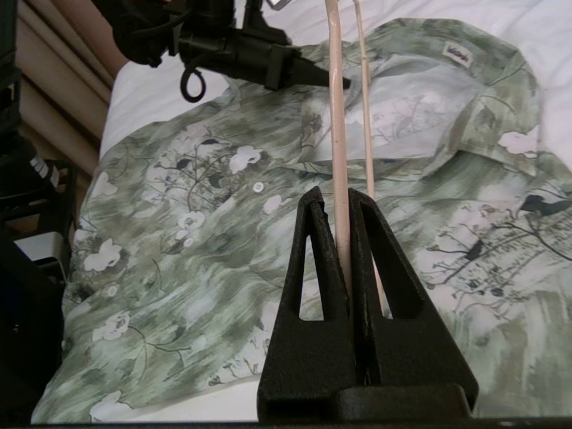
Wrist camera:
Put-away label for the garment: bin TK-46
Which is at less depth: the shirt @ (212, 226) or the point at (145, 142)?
the shirt @ (212, 226)
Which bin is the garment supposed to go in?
Bin TK-46
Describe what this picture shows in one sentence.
A wrist camera looks past a black gripper at a green floral garment spread on a white sheet, with another black robot arm at the upper left.
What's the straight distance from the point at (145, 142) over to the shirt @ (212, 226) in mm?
228 millimetres
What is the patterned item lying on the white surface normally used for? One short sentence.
It's worn as clothing.
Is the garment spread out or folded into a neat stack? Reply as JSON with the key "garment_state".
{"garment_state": "spread out"}
